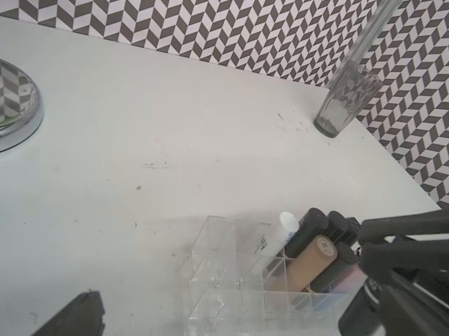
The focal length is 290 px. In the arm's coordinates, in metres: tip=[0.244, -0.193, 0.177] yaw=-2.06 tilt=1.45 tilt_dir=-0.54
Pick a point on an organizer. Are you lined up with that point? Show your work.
Organizer: pixel (253, 329)
Where the gripper would land if lowered straight down: below the picture
Offset right in the picture ≈ 0.100 m
Offset up in the picture ≈ 0.075 m
Picture right, in the arm's axes = (cos(yaw), sin(yaw)) = (cos(-2.06), sin(-2.06)) = (-0.470, -0.883)
Picture up, in the arm's axes = (-sin(yaw), cos(yaw)) = (0.883, -0.470)
Move = offset right × picture right + offset up × picture up = 0.100 × (-0.470, -0.883) + 0.075 × (0.883, -0.470) = (0.019, -0.124) m
Goal = tip + move = (0.244, -0.193) + (0.019, -0.124) = (0.263, -0.317) m
Distance to move = √(0.019² + (-0.124)²) = 0.125 m
Lined up (within 0.02 m)? 0.125 ≥ 0.02, so no
